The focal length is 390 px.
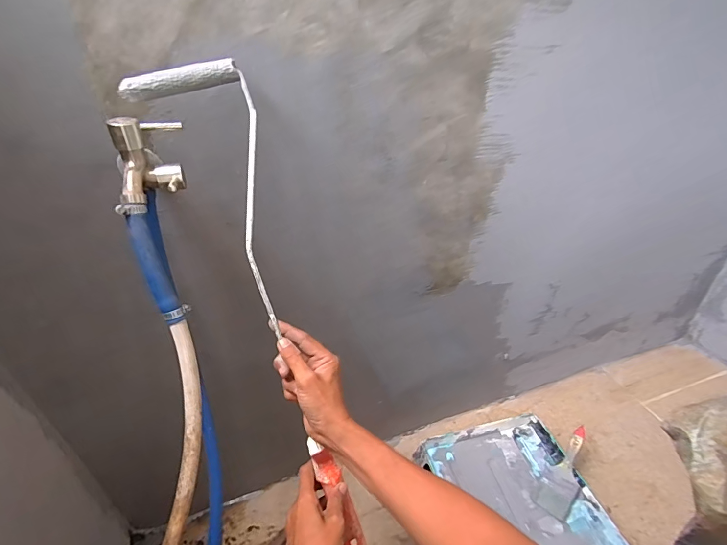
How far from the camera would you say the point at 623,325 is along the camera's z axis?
1.096 metres

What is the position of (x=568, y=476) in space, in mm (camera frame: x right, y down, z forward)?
(423, 421, 767)

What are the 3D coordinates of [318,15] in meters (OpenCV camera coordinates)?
(-0.051, -0.298, 0.465)

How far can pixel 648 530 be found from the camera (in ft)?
2.439

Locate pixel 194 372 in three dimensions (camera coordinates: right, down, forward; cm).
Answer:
(-18.3, 10.9, 43.0)

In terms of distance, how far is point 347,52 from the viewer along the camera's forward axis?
1.605 ft

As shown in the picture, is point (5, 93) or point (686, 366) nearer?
point (5, 93)

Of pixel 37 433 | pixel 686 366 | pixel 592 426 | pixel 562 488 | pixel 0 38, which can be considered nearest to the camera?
pixel 0 38

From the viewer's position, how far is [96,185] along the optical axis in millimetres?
477

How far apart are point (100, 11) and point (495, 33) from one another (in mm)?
465

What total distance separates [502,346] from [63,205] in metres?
0.856

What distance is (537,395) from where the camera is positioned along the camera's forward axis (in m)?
1.030

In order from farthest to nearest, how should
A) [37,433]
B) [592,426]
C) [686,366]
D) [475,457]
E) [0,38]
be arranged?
[686,366] > [592,426] > [475,457] > [37,433] > [0,38]

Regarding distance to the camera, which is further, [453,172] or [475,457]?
[475,457]

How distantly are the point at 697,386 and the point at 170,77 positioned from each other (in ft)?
4.444

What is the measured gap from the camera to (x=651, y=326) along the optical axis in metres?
1.161

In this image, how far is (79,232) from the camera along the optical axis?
0.484 metres

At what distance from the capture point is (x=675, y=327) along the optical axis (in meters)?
1.180

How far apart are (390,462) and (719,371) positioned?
1.257 meters

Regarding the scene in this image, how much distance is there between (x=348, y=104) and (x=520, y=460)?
803 mm

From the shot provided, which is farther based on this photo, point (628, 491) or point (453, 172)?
point (628, 491)

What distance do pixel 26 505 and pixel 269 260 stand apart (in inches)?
17.58

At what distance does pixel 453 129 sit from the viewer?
0.587 metres
